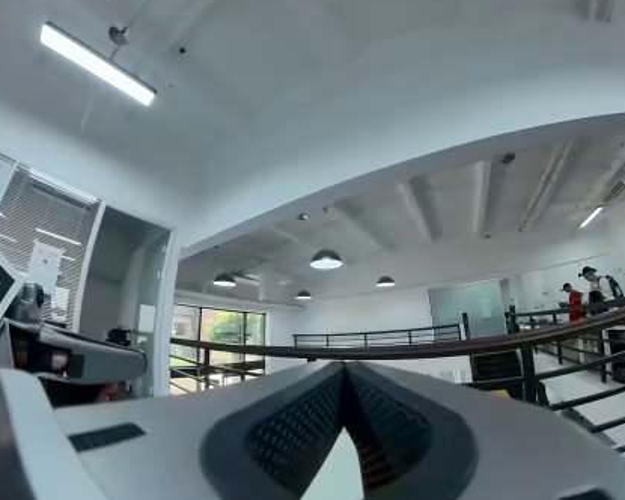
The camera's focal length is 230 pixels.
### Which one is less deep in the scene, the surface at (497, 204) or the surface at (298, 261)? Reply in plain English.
Between the surface at (497, 204) and the surface at (298, 261), the one more in the foreground is the surface at (497, 204).

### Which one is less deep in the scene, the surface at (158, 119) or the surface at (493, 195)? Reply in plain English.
Between the surface at (158, 119) and the surface at (493, 195), the one more in the foreground is the surface at (158, 119).

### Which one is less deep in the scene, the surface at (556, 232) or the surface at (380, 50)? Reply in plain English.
Between the surface at (556, 232) and the surface at (380, 50), the one more in the foreground is the surface at (380, 50).

